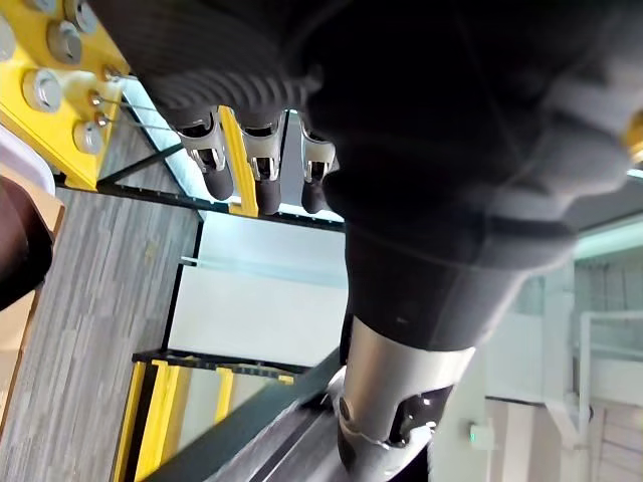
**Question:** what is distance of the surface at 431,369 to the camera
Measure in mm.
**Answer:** 81

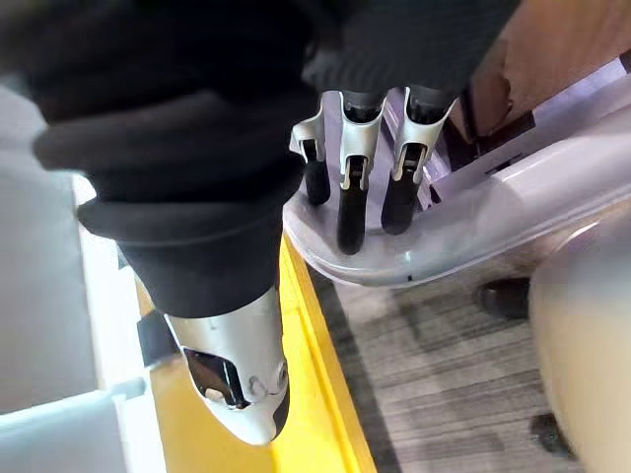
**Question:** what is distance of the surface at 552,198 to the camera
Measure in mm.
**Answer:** 109

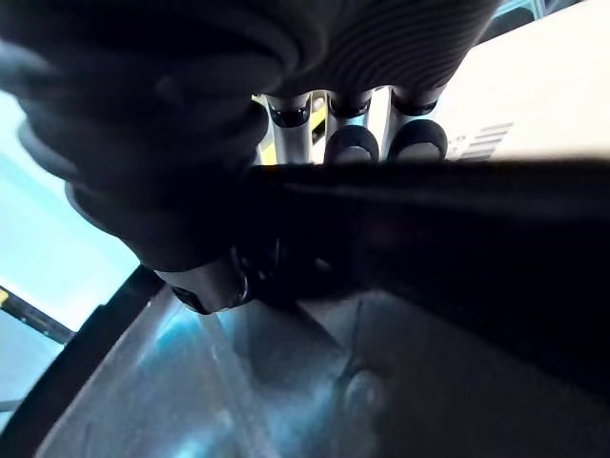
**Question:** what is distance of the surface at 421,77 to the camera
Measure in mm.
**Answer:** 69

